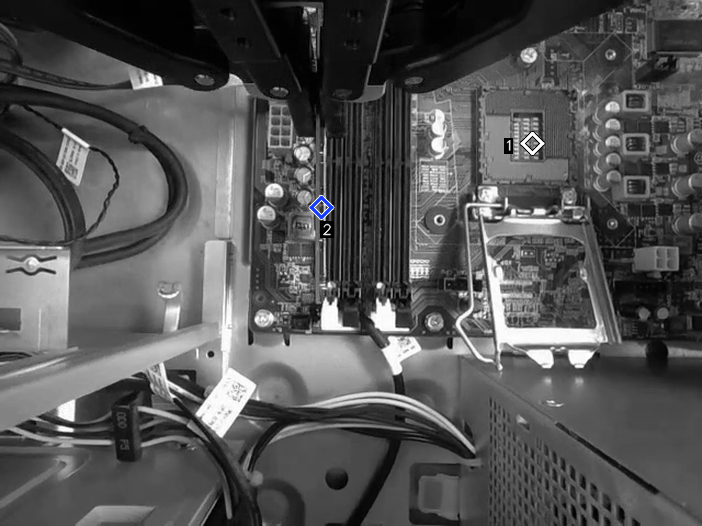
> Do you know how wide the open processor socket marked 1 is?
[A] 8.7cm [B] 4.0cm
B
